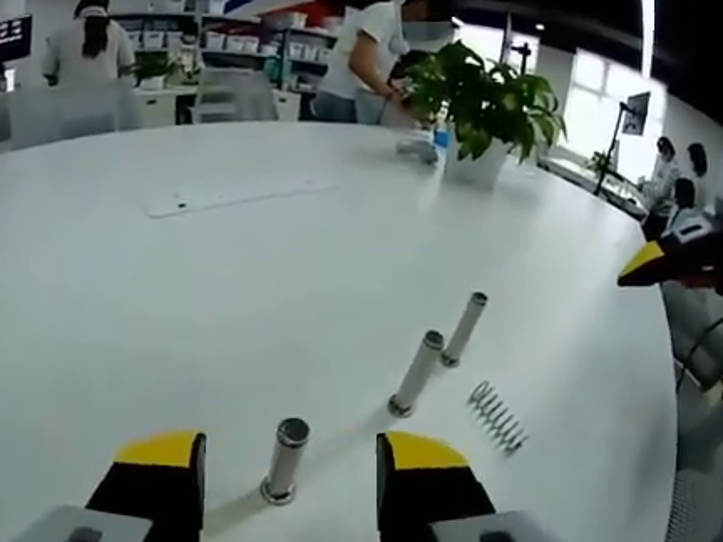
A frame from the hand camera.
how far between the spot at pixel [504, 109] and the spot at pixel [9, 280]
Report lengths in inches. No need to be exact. 33 in
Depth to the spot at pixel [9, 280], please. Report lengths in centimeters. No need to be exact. 20 cm
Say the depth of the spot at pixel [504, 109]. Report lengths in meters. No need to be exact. 0.65 m
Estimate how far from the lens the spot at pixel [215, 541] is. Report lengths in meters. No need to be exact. 0.11 m
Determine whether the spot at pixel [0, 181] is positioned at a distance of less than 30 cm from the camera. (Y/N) N
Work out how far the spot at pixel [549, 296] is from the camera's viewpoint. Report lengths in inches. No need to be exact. 15 in
